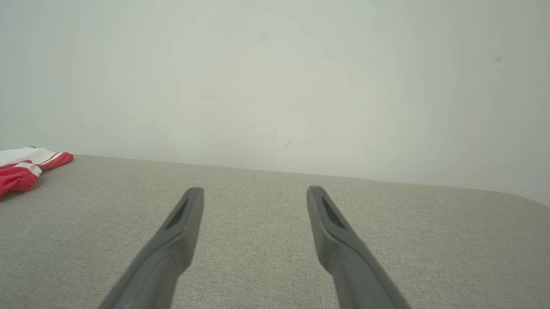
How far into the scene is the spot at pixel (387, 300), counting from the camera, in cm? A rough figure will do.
Estimated at 6 cm.
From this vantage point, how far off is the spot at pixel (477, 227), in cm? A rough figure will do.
33 cm from the camera.
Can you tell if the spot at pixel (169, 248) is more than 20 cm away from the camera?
No
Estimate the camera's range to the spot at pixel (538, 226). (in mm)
Somewhere near 341 mm.
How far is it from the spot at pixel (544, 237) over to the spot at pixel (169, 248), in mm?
I get 452 mm.
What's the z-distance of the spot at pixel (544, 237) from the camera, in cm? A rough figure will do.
That's 32 cm.
